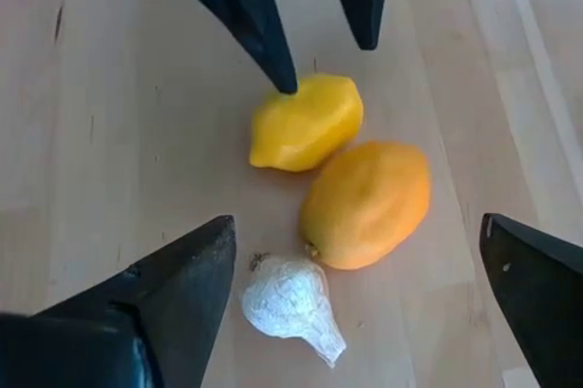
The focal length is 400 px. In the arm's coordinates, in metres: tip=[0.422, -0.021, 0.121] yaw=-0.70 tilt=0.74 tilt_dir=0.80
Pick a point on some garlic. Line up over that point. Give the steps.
Garlic: at (289, 303)
Spot straight below the gripper: (326, 273)
Error right in the picture ≈ -0.018 m
Error up in the picture ≈ -0.015 m
Picture right, in the arm's axes = (cos(yaw), sin(yaw)) = (cos(-0.70), sin(-0.70)) = (0.765, -0.644)
Picture up, in the arm's axes = (-sin(yaw), cos(yaw)) = (0.644, 0.765)
Move = error right × picture right + error up × picture up = -0.018 × (0.765, -0.644) + (-0.015) × (0.644, 0.765) = (-0.023, 0.000) m
New position = tip + move = (0.422, -0.021) + (-0.023, 0.000) = (0.399, -0.021) m
Distance to move = √((-0.023)² + 0.000²) = 0.023 m
Lined up to begin with (within 0.02 m)? 0.023 ≥ 0.02, so no
